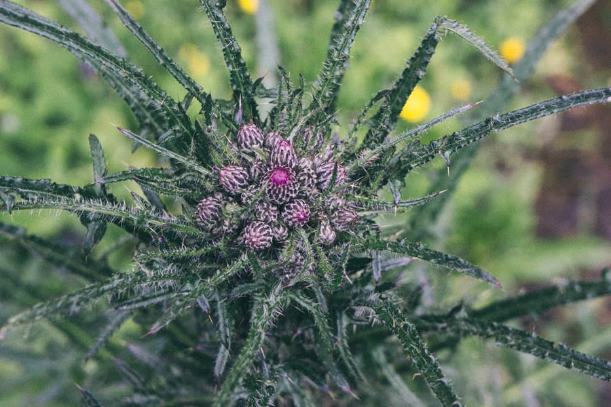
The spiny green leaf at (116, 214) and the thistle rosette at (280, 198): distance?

About 5.9 cm.

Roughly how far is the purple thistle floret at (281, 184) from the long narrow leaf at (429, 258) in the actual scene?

About 5.9 cm.

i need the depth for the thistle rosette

About 26.3 cm.

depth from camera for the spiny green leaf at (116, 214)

About 25.1 cm.

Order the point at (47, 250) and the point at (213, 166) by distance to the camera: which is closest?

The point at (213, 166).

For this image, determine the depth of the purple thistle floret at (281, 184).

About 26.0 cm.

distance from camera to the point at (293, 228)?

About 26.5 cm.

